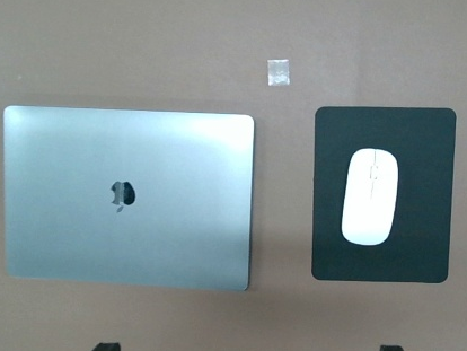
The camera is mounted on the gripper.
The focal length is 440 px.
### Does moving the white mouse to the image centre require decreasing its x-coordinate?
yes

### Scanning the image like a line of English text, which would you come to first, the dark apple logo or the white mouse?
the dark apple logo

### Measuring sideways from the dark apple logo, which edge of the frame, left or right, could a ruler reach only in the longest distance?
right

